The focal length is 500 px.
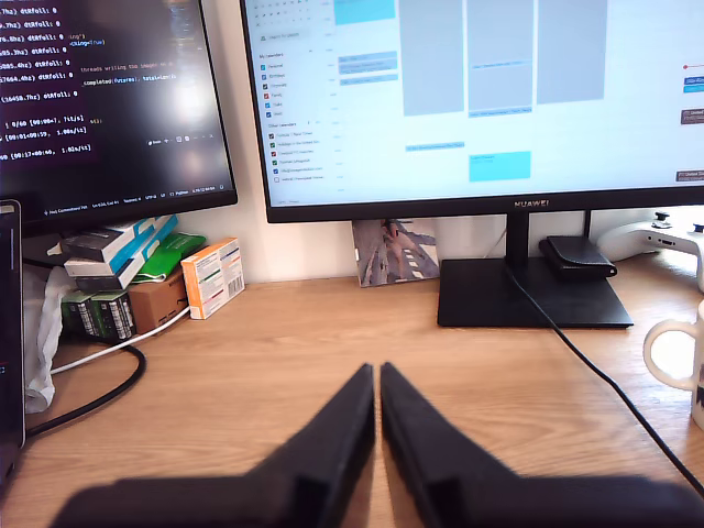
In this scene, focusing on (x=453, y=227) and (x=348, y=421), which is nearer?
(x=348, y=421)

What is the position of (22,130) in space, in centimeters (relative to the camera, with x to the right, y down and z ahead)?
(-33.0, -13.1, 49.5)

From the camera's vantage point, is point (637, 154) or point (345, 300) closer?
point (637, 154)

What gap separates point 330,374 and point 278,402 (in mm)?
57

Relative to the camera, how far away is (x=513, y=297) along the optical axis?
569 millimetres

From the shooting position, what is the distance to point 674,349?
44.2 centimetres

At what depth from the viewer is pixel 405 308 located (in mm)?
593

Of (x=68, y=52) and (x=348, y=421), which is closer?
(x=348, y=421)

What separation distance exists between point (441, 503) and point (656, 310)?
550mm

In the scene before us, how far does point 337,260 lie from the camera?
0.706m

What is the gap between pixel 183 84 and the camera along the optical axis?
56.9cm

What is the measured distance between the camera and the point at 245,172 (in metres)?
0.674

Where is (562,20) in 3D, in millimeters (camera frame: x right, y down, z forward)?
(186, -218, 450)

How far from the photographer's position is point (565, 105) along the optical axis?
470mm

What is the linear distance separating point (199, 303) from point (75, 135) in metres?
0.228

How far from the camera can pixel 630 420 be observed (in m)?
0.372

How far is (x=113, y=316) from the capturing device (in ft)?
1.837

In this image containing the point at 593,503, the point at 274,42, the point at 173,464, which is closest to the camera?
the point at 593,503

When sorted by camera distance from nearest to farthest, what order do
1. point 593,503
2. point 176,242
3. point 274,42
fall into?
point 593,503
point 274,42
point 176,242

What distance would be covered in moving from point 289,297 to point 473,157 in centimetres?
30.3

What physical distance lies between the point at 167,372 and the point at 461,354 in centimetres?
29.6

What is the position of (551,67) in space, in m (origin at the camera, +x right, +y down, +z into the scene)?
(0.181, -0.180, 0.463)

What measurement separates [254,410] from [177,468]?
7.8 centimetres
